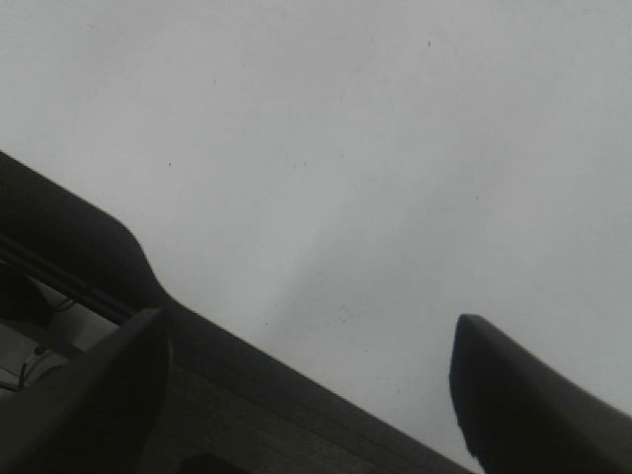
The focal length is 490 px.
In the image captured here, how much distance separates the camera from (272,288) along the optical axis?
0.30 meters

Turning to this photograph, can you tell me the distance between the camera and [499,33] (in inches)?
13.33

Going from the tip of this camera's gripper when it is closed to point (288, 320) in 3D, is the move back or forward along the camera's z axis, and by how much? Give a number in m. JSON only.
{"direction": "forward", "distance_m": 0.185}

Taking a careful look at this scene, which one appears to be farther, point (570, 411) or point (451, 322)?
point (451, 322)

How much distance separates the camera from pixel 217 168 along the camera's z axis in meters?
0.30

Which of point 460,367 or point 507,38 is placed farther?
point 507,38

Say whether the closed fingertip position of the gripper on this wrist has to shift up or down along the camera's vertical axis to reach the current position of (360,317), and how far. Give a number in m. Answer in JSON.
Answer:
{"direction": "down", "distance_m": 0.032}

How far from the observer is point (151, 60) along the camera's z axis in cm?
29.9

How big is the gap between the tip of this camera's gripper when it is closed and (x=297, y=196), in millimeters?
196

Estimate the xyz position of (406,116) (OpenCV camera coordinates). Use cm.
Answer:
(5.9, -6.7, 32.5)

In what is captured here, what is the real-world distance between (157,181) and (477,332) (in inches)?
9.26

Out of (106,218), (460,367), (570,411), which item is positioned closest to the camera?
(570,411)

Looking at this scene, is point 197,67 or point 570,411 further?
point 197,67

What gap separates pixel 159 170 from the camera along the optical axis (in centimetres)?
29.9

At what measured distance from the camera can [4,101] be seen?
0.29 m

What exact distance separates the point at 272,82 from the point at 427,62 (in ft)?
0.34

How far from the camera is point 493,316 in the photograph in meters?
0.33

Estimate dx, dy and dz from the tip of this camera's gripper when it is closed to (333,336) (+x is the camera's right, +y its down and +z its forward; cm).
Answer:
(1.0, 4.3, 18.9)

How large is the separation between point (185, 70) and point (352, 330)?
191 millimetres

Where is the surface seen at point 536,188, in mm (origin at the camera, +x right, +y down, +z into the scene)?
(150, -20, 338)

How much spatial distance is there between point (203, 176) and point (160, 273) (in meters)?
0.06

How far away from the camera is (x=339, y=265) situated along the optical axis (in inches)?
12.31

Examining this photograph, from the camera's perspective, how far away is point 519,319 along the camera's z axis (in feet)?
1.08

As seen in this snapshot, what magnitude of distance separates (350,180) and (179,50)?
131 mm

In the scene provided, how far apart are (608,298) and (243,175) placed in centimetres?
26.3

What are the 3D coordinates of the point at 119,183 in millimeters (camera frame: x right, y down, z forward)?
(-117, -21, 296)

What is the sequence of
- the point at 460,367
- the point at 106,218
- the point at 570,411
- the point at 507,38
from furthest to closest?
the point at 507,38, the point at 106,218, the point at 460,367, the point at 570,411
